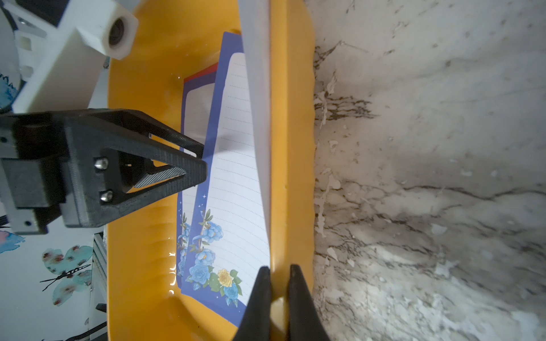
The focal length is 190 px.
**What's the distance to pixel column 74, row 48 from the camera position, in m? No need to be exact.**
0.11 m

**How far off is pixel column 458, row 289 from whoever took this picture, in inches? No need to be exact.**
4 in

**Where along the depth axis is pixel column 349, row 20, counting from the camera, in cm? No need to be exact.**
13 cm

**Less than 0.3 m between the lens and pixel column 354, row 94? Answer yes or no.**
yes

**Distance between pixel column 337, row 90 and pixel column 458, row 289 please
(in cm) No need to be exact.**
13 cm

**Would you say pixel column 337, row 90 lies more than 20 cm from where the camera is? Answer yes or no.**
no

